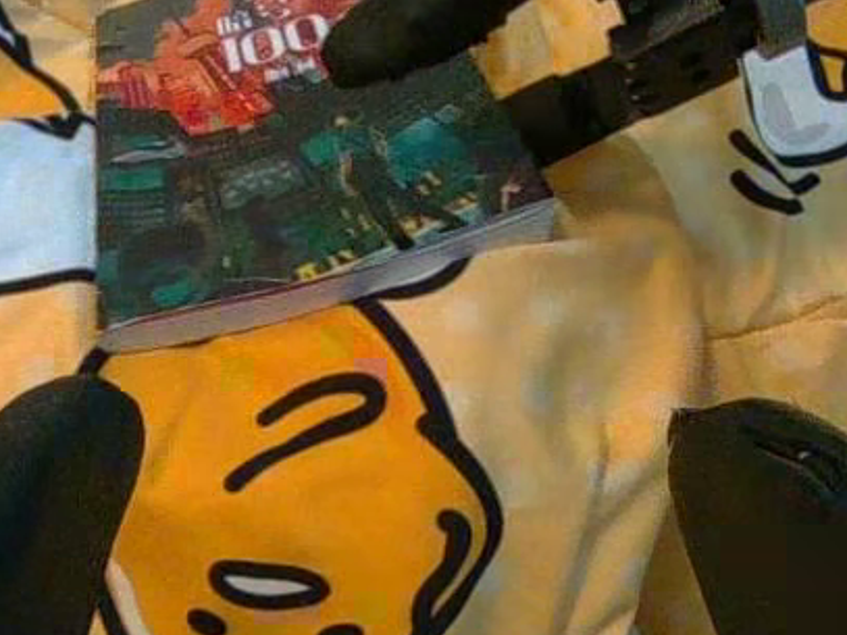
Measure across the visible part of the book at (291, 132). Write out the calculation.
Actual size ≈ 13.8 cm
Edge pixels: (98, 189), (482, 77)
Apparent size = √((482 - 98)² + (189 - 77)²) = 400 px
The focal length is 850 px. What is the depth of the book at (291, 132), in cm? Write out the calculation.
Distance from the camera = focal length · actual size / apparent size = 850 · 13.8 / 400 = 29.3 cm
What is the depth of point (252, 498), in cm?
23.7
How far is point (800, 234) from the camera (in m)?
0.32
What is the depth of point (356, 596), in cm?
23.2
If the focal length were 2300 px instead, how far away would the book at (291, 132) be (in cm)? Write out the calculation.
Distance from the camera = focal length · actual size / apparent size = 2300 · 13.8 / 400 = 79.3 cm
